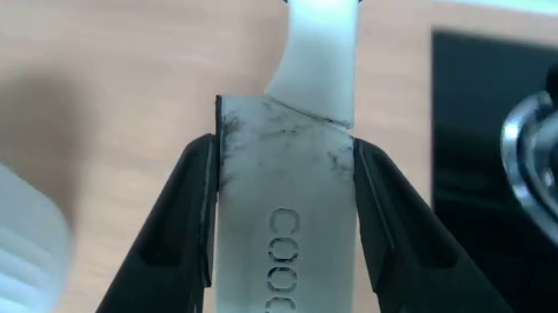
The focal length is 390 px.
farther from camera (point 158,27 vs point 303,27): point 158,27
farther from camera (point 223,159 vs point 451,115): point 451,115
camera depth of point 144,185: 39.8 cm
sensor-to-point 447,181 distance: 42.2 cm
point 82,130 depth from viewpoint: 43.1 cm
